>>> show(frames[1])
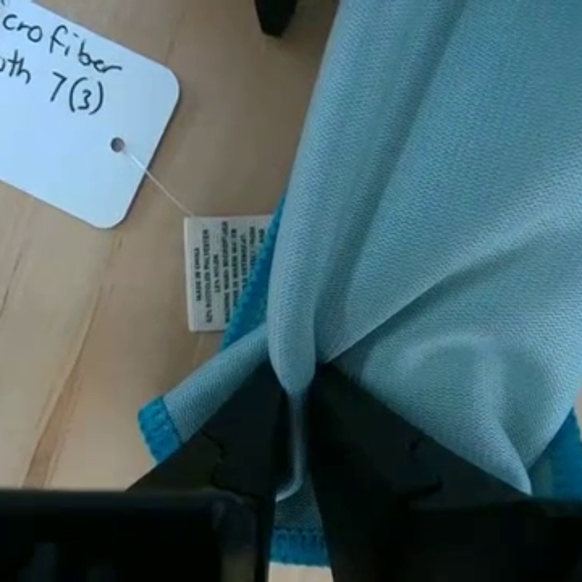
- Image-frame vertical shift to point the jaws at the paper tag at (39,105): Up
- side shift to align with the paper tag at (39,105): 1.9in to the left
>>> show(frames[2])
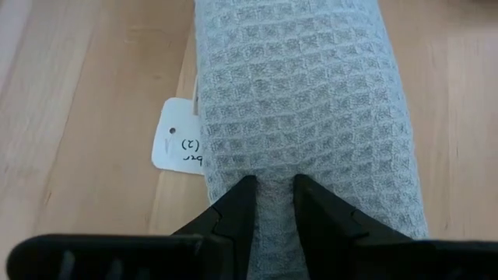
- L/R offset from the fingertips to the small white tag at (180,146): 1.6in to the left
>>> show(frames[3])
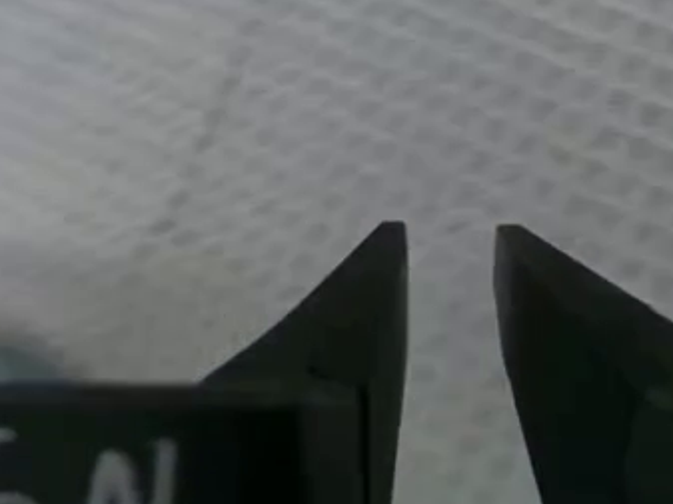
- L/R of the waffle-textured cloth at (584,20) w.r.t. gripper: Right
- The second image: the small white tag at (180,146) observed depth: 4.2in
